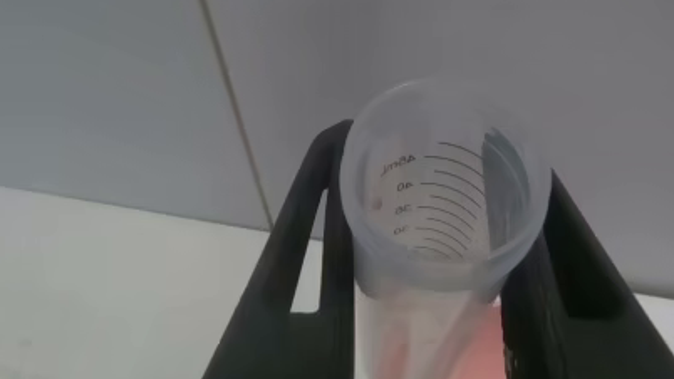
1. Which is further into the scene, the surface at x=332, y=83 or the surface at x=17, y=217?
Options: the surface at x=17, y=217 | the surface at x=332, y=83
the surface at x=17, y=217
2. Of the surface at x=666, y=331 and the surface at x=188, y=5, which is a longer way from the camera?
Options: the surface at x=666, y=331 | the surface at x=188, y=5
the surface at x=666, y=331
3. please estimate depth for the surface at x=331, y=83
Options: 32.9 cm | 7.4 cm | 12.2 cm | 20.1 cm
32.9 cm
